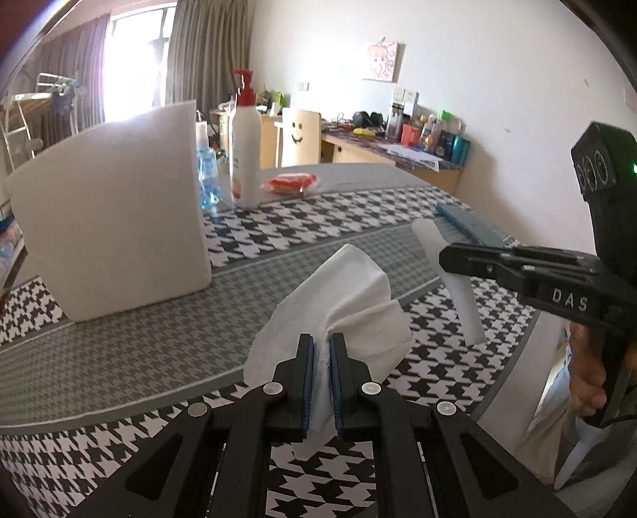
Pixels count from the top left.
- deeper object, the lotion pump bottle at pixel <244, 148> vs point <523, 279>: the lotion pump bottle at pixel <244, 148>
- camera distance difference the red packet at pixel <290, 183> vs the crumpled white tissue at pixel <350, 291>: 22.2 centimeters
- distance camera to the blue sanitizer bottle at pixel <206, 175>: 30.3 centimeters
- point <401, 244> z-depth: 30.7 centimeters
- estimated depth of the strip at pixel <458, 287>: 15.4 centimeters
- the red packet at pixel <290, 183>–the blue sanitizer bottle at pixel <206, 175> distance: 13.3 centimeters
- closer to viewer point <155, 100> vs point <434, 380>: point <434, 380>
